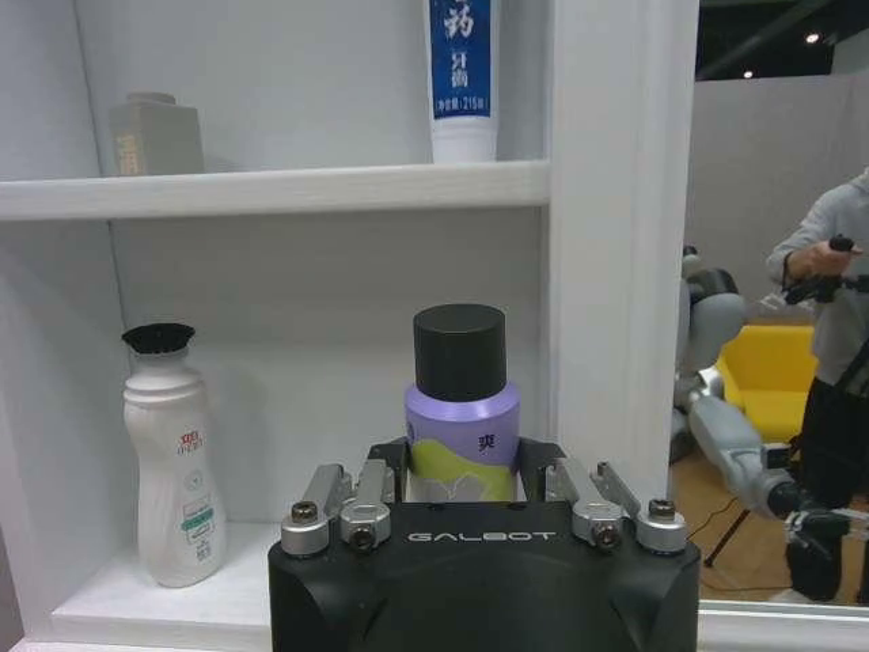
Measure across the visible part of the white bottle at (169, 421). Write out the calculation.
True size ≈ 14.9 cm
Endpoints: (159, 323), (187, 585)
Size in the image = √((187 − 159)² + (585 − 323)²) = 263 px
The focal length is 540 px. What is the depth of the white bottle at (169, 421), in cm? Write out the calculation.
Depth = focal length × true size ÷ size in the image = 540 × 14.9 ÷ 263 = 30.6 cm
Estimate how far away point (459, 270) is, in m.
0.32
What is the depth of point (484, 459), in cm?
18.1
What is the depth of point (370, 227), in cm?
31.7
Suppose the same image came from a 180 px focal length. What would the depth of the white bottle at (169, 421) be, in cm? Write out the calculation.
Depth = focal length × true size ÷ size in the image = 180 × 14.9 ÷ 263 = 10.2 cm
